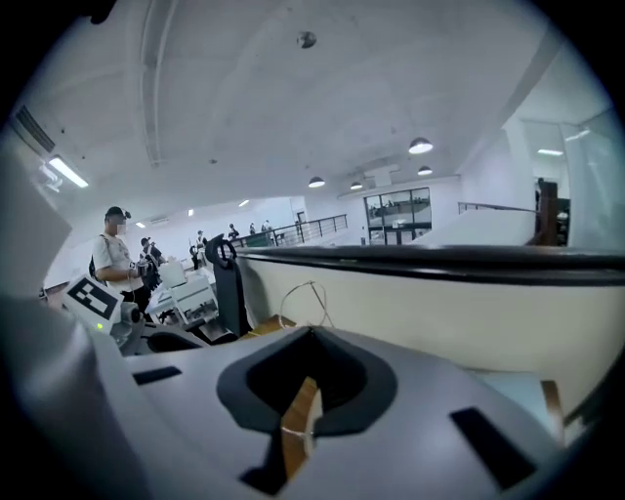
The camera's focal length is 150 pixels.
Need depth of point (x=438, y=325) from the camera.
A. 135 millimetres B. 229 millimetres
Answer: B.
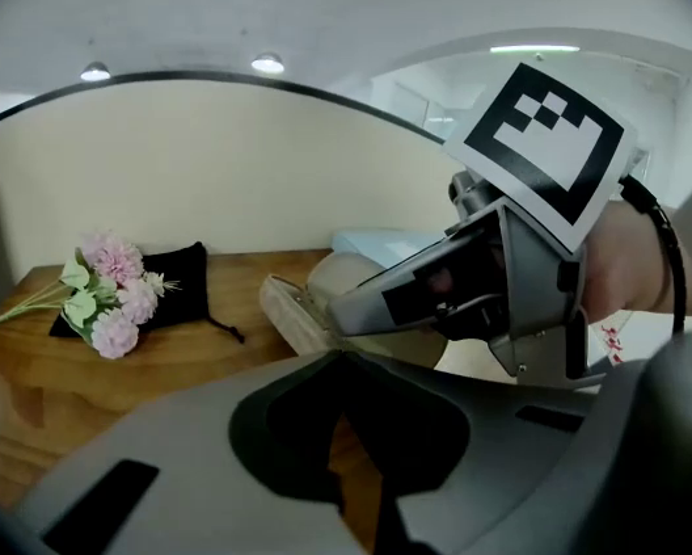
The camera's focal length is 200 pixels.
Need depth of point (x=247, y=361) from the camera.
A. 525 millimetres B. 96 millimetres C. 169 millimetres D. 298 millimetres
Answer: C.
